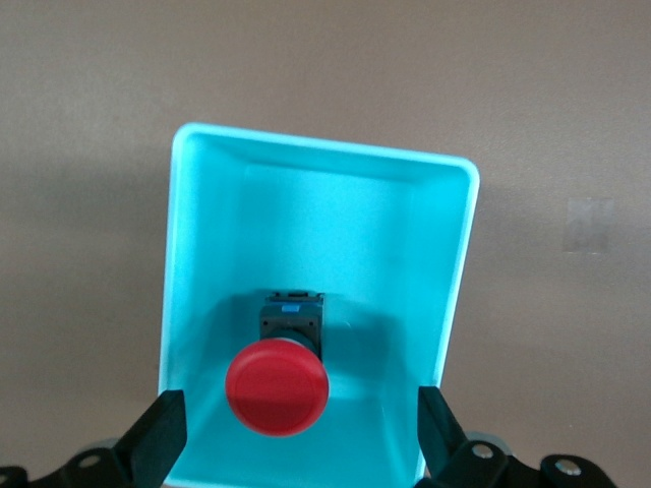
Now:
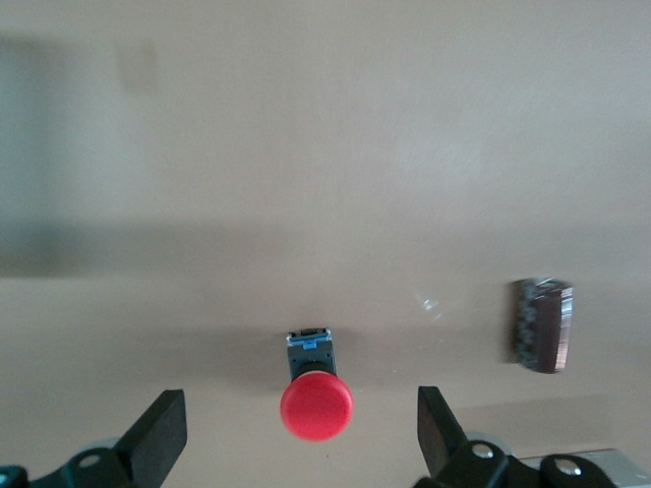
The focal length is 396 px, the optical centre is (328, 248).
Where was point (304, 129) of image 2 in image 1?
out of view
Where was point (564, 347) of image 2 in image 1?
out of view
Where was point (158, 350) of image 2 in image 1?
out of view
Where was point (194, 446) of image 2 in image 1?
out of view
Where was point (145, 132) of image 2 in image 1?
[579, 300]
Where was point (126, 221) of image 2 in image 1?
[532, 391]
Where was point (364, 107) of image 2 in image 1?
out of view
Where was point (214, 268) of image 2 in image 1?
[616, 452]
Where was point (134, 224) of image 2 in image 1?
[540, 395]
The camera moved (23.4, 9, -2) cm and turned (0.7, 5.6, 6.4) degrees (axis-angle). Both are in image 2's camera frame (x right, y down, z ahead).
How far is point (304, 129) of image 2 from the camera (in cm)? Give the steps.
In image 1: out of view, so can't triangulate
Depth: about 25.5 cm
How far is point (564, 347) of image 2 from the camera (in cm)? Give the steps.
In image 1: out of view, so can't triangulate
Depth: about 26.6 cm
